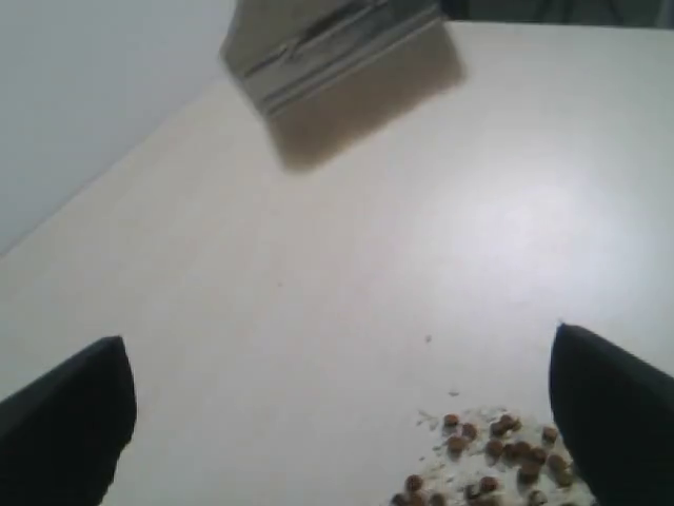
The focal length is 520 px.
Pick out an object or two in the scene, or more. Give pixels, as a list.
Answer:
- brush [338,62]

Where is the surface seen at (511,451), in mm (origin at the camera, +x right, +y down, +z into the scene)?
(90, 114, 268)

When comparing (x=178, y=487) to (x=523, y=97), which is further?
(x=523, y=97)

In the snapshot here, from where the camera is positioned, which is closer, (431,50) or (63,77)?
(63,77)

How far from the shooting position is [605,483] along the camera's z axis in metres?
0.10

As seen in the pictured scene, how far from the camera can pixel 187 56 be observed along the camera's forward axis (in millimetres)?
592

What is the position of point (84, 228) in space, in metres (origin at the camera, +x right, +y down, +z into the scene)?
(-0.209, -0.001, 0.436)

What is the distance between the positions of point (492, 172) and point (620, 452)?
1.275 ft

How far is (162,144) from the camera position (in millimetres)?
536

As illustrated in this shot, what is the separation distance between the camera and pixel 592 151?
47.4cm

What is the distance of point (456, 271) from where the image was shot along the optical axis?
37.1 centimetres

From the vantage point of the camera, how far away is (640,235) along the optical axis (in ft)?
1.26

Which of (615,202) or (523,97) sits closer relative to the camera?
(615,202)

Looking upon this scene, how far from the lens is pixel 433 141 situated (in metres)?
0.51

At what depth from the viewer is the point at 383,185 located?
0.46 meters

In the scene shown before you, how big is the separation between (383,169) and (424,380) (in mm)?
225

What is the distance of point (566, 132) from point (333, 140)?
225 mm

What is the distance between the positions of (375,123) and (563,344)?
1.486 feet
